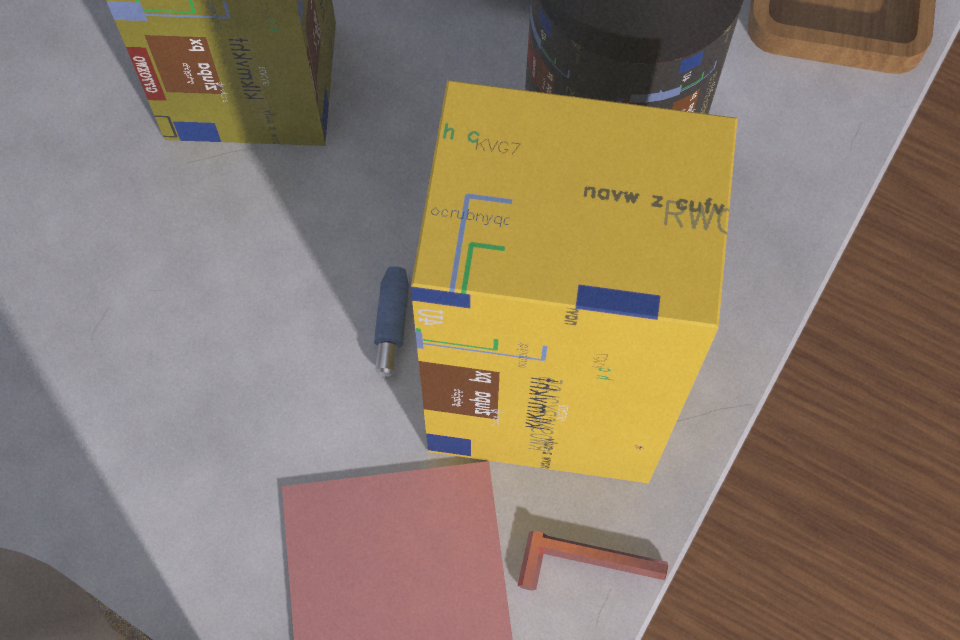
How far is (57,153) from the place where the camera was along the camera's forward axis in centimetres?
65.2

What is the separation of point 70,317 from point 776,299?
30.7cm

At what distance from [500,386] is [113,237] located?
222 millimetres

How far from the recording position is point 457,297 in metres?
0.435

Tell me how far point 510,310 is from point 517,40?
268mm

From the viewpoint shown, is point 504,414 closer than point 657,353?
No

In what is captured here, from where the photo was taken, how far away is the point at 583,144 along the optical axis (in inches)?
17.68

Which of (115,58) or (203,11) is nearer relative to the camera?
(203,11)

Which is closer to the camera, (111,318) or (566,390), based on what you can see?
(566,390)

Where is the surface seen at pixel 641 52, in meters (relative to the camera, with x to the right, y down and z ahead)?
(0.055, -0.091, 0.491)

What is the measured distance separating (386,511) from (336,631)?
2.06 inches

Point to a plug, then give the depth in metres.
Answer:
[391, 319], 0.610 metres

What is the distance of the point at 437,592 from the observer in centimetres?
57.9

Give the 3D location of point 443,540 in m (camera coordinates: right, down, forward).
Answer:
(-0.015, 0.090, 0.586)

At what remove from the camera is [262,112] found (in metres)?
0.626

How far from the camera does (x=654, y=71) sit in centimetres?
50.3

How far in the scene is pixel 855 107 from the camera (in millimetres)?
662

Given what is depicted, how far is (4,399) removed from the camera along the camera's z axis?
61.0 centimetres
